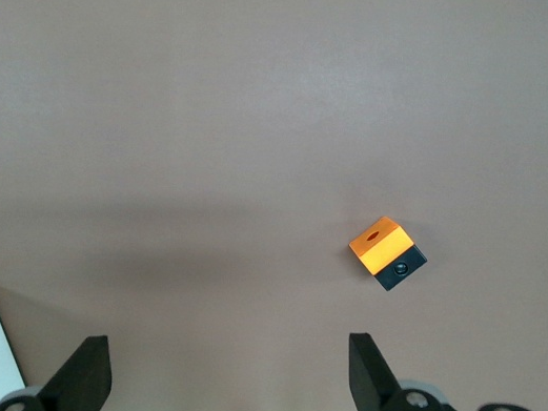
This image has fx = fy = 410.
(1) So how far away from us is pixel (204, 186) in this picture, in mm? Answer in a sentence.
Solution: I'd say 623 mm.
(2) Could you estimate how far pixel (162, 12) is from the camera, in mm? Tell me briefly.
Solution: About 576 mm from the camera.
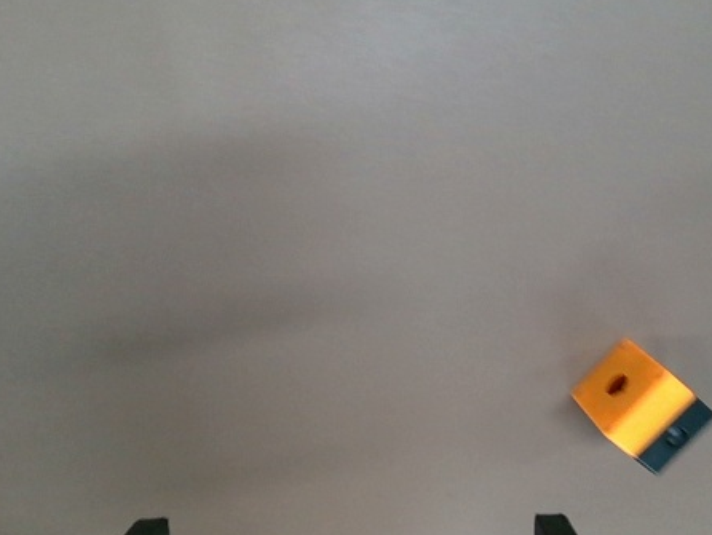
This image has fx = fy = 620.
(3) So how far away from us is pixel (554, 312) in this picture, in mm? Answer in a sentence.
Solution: I'd say 521 mm.
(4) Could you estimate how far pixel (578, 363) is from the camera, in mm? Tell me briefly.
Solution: About 537 mm from the camera.
